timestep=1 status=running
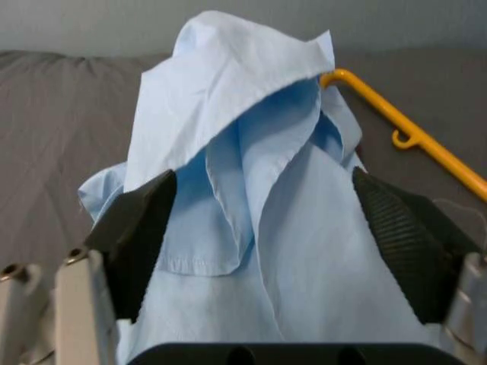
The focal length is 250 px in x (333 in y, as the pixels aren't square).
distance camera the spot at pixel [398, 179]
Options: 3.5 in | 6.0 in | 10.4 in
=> 10.4 in
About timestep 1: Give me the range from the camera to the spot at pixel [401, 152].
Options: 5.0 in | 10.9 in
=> 10.9 in
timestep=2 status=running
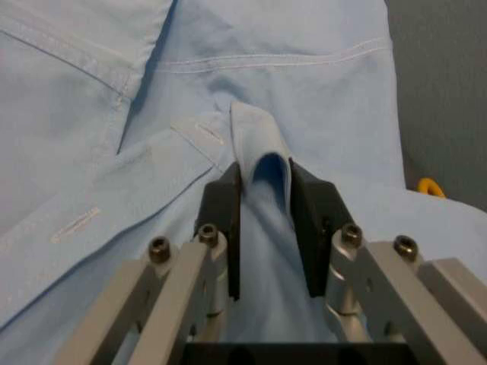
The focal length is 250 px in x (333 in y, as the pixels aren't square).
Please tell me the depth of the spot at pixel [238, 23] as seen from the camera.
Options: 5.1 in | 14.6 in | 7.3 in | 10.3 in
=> 7.3 in
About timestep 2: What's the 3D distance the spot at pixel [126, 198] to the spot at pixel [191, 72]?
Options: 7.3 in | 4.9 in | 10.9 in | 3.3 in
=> 3.3 in
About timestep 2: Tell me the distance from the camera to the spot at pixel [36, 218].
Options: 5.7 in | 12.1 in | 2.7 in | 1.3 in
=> 5.7 in
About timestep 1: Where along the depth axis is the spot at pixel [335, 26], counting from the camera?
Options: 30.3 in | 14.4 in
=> 14.4 in
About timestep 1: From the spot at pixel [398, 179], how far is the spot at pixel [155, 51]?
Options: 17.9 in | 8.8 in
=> 17.9 in
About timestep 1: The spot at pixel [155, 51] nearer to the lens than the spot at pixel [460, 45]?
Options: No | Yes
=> No
